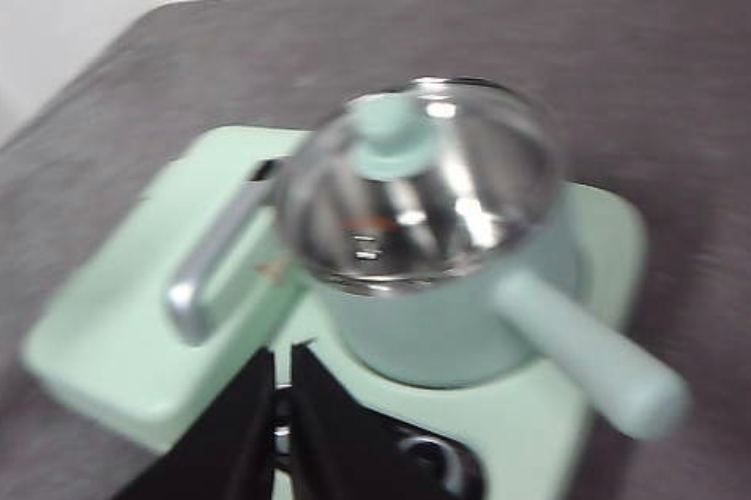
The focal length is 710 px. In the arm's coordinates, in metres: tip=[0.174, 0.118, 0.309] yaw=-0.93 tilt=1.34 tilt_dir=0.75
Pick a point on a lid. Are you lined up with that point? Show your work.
Lid: pixel (425, 183)
Spot straight below the gripper: below the image
Gap right in the image ≈ 0.023 m
Gap up in the image ≈ 0.223 m
Image right, in the arm's axes = (cos(yaw), sin(yaw)) = (cos(-0.93), sin(-0.93)) = (0.598, -0.802)
Image up, in the arm's axes = (-sin(yaw), cos(yaw)) = (0.802, 0.598)
Move = gap right × image right + gap up × image up = 0.023 × (0.598, -0.802) + 0.223 × (0.802, 0.598) = (0.193, 0.115) m
New position = tip + move = (0.174, 0.118) + (0.193, 0.115) = (0.367, 0.233) m
Distance to move = √(0.193² + 0.115²) = 0.225 m
Lined up (within 0.02 m)? 0.225 ≥ 0.02, so no
